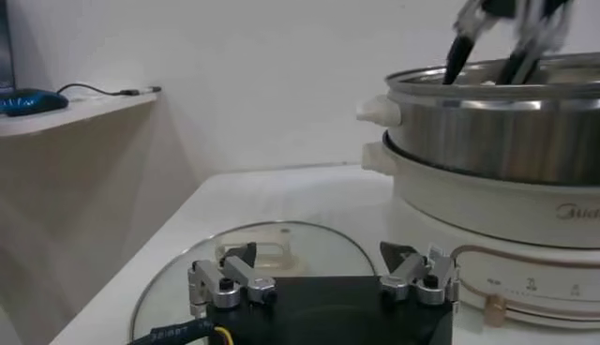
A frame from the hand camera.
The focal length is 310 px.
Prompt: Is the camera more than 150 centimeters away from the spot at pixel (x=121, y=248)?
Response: nope

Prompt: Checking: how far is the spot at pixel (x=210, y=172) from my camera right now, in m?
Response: 0.760 meters

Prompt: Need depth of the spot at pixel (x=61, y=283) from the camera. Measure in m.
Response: 0.910 meters

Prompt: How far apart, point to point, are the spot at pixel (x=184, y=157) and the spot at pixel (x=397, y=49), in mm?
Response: 544 millimeters

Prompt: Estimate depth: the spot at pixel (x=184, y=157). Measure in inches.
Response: 29.6 inches

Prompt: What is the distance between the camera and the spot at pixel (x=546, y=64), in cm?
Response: 40.9 centimeters

